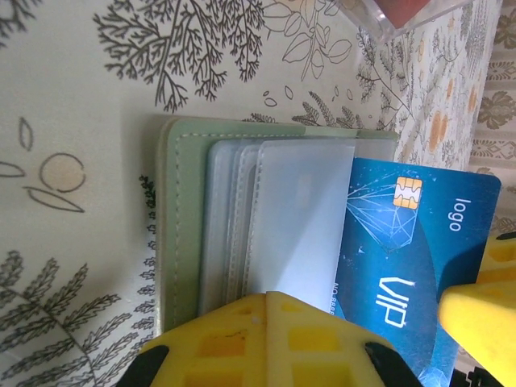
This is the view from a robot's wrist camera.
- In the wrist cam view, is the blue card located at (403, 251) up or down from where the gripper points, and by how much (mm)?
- up by 1 mm
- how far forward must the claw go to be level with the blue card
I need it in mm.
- 28 mm
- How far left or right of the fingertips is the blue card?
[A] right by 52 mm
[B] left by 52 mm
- A
